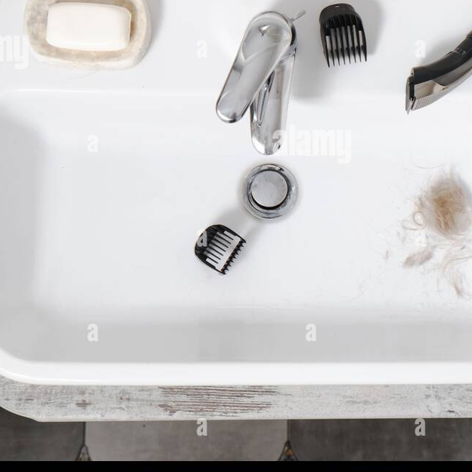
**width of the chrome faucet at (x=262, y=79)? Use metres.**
0.054

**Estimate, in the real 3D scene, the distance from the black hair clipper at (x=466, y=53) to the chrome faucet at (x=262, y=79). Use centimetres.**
20.7

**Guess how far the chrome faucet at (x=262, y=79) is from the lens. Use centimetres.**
59.6

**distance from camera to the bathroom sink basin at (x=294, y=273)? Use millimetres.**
743

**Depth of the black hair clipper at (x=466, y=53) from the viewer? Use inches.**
26.3

